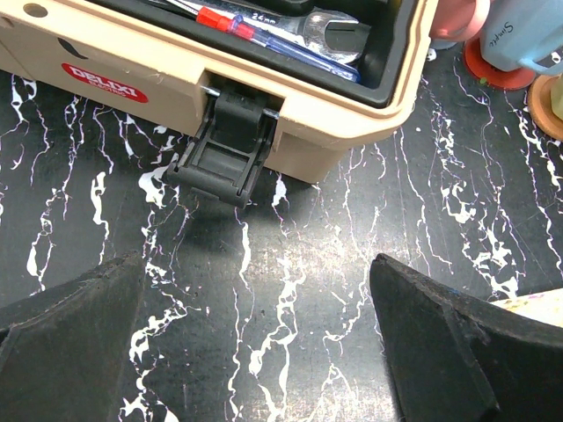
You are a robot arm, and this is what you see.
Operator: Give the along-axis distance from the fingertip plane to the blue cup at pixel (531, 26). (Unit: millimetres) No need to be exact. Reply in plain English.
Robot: Still 286 millimeters.
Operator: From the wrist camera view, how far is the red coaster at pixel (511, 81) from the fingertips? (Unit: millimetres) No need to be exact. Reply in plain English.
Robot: 436 millimeters from the fingertips.
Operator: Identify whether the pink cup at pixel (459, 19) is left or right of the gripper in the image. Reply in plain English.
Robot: My answer: right.
